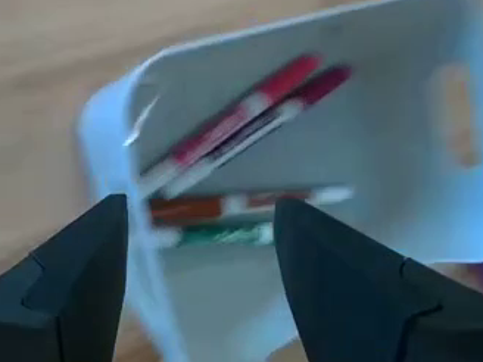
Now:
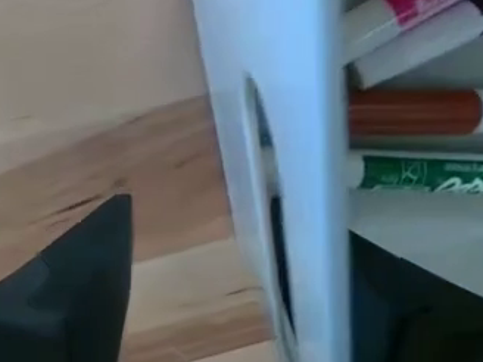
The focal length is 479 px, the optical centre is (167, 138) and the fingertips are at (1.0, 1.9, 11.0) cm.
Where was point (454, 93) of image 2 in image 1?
[210, 198]
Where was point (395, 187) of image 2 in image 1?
[194, 246]
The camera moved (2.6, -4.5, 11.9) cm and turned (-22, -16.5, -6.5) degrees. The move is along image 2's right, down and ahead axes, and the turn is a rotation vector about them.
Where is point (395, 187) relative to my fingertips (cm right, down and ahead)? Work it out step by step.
Same point in image 1: (194, 246)
Lens distortion: small
With the camera's turn undone = (194, 246) rotated by (22, 16.5, 6.5) degrees = (336, 70)
Disparity in y = 70 - 187 = -117 px
Pixels from centre = 70 - 138 = -68 px
Depth = (focal length * move down - pixels from centre * move ahead) / disparity = (479 * (-4.5) - (-68) * 11.9) / (-117) = (-2155.5 - (-809.2)) / (-117) = -1346.3 / (-117) = 11.5 cm
Right of the camera = (x - centre x) * depth / focal length = (395 - 167) * 11.5 / 479 = 5.5 cm
Down from the camera = (y - centre y) * depth / focal length = (187 - 138) * 11.5 / 479 = 1.2 cm
Offset = (right, down, depth) - fingertips = (5.5, 1.2, 11.5) - (1.0, 1.9, 11.0) = (4.5, -0.7, 0.5) cm
Would the fingertips close on that exact spot? maybe
